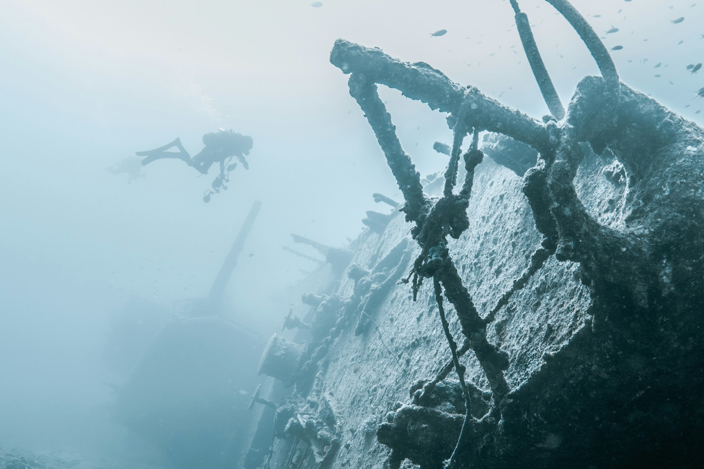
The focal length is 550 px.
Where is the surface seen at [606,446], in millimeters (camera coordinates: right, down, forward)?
(1520, 1261, 3234)

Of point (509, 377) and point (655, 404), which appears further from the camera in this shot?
point (509, 377)

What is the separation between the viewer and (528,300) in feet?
13.6

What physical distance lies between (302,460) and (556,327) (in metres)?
5.76

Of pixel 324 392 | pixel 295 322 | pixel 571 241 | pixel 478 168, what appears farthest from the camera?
pixel 295 322

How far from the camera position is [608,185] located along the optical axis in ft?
13.4

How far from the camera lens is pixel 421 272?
136 inches

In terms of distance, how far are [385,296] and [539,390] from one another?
592 centimetres

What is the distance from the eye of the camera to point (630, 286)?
2.83m

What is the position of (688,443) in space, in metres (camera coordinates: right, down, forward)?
(1.99, 1.24, 3.21)

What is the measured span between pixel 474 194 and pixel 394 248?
373 centimetres

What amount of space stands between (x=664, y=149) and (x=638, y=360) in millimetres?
1259

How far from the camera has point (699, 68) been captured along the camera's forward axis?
836cm

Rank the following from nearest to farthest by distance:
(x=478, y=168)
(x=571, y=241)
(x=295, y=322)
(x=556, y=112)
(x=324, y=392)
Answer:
1. (x=571, y=241)
2. (x=556, y=112)
3. (x=478, y=168)
4. (x=324, y=392)
5. (x=295, y=322)

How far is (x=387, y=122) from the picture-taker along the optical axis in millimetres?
4039

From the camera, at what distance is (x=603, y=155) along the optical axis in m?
3.82

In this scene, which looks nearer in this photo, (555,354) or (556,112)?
(555,354)

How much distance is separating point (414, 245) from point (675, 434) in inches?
281

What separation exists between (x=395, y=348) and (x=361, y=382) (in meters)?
1.07

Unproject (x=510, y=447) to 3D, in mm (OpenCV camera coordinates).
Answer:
(989, 1323, 3388)

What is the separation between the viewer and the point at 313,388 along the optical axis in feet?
35.6

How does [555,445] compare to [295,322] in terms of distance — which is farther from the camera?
[295,322]

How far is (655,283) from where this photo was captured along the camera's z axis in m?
2.83
